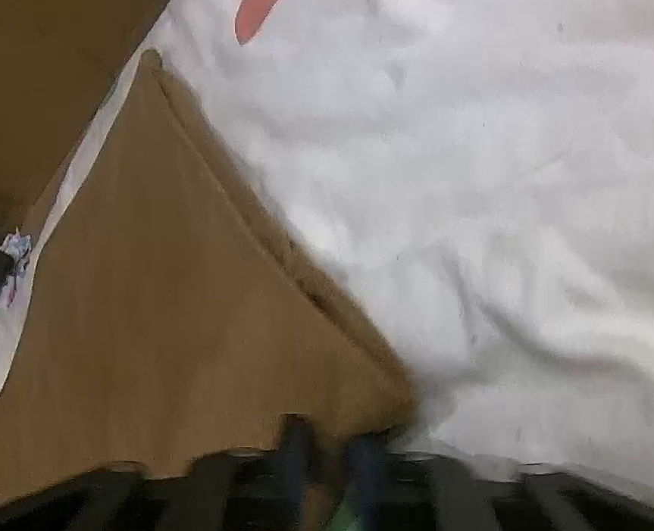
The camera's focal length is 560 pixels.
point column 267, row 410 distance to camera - 17.6 cm.
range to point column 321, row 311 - 17.8 cm.
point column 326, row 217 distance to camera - 19.7 cm.
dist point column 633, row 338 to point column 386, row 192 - 9.2 cm.
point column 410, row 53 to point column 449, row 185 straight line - 5.5 cm.
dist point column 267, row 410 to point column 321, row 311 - 3.6 cm.
